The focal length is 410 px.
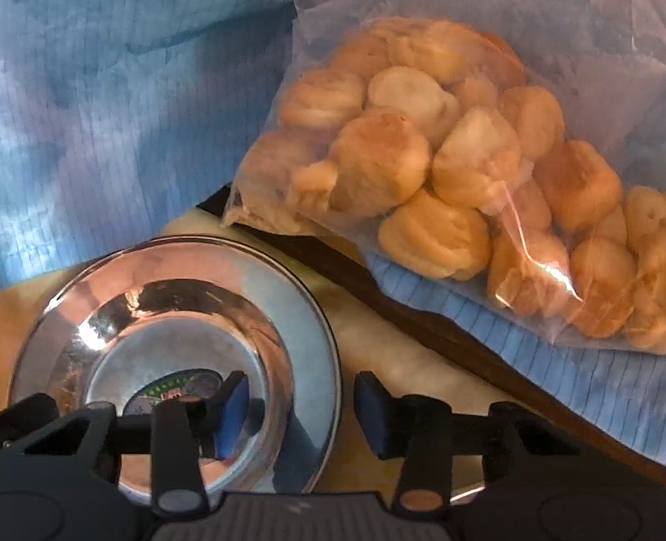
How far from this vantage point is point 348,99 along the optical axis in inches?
4.77

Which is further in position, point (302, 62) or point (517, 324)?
point (302, 62)

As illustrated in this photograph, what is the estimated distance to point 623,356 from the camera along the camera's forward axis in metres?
0.105

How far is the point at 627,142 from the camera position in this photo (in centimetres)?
10.0

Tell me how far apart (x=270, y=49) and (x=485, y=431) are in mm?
192

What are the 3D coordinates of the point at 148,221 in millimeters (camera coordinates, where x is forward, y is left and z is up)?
(187, 90, 25)

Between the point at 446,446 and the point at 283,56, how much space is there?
0.633 ft

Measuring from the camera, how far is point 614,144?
0.337 feet

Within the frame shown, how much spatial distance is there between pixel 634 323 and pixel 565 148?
2.23 inches

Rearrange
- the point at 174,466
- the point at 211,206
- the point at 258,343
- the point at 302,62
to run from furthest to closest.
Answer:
the point at 211,206
the point at 258,343
the point at 302,62
the point at 174,466

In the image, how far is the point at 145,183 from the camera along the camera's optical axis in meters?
0.187

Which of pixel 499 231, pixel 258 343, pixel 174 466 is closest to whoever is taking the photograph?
pixel 174 466

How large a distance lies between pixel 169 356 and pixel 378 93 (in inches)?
5.69

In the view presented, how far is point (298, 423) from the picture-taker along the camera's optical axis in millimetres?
151

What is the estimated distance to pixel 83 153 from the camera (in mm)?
174

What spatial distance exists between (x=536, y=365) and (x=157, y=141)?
0.192 m

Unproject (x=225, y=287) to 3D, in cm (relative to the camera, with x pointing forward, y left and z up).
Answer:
(19.0, 5.1, -0.8)

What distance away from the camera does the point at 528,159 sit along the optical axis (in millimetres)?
110

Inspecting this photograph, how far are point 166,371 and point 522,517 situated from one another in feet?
0.542

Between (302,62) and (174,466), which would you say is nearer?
(174,466)

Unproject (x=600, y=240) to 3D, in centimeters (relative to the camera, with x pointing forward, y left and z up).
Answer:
(10.1, -7.8, 0.9)

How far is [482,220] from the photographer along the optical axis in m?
0.112

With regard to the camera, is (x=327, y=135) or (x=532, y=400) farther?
(x=532, y=400)
